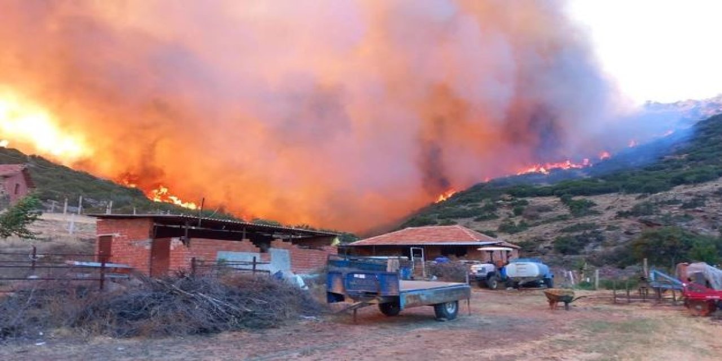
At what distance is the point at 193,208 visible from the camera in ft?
161

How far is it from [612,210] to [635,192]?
718cm

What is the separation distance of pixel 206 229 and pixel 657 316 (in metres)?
15.1

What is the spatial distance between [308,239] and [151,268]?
37.1 ft

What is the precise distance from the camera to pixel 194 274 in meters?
13.0

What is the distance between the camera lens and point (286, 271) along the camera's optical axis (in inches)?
864

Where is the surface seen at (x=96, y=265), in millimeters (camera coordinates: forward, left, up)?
(14336, 7056, -2277)

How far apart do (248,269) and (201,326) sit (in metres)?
4.67

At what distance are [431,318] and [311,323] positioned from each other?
3.46m

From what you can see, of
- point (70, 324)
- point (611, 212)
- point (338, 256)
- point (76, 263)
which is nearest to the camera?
point (70, 324)

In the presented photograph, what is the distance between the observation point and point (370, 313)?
15.1 m

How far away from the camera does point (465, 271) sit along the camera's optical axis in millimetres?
30609

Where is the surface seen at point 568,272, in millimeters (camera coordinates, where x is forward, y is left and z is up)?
(33344, -12881, -5715)

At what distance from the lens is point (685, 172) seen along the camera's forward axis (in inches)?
2422

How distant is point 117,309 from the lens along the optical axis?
11.0m

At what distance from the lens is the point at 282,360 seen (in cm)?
859

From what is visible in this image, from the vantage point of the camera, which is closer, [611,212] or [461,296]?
[461,296]

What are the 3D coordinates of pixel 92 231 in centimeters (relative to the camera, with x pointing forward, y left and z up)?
(3231, 1614, -307)

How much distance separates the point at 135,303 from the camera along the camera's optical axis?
11297 mm

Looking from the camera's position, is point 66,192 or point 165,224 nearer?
point 165,224

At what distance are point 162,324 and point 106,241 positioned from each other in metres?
10.7

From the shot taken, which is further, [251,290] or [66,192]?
[66,192]

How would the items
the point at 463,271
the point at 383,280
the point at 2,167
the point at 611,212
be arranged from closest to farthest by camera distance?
the point at 383,280 < the point at 463,271 < the point at 2,167 < the point at 611,212
